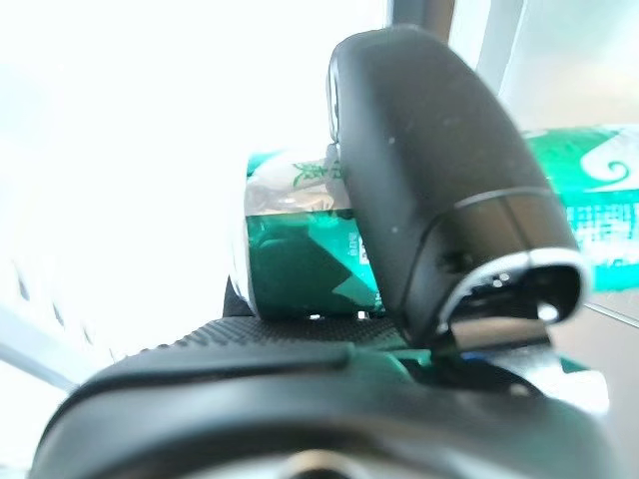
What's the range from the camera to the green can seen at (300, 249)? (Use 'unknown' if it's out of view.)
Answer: about 0.073 m
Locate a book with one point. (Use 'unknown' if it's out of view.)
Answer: unknown
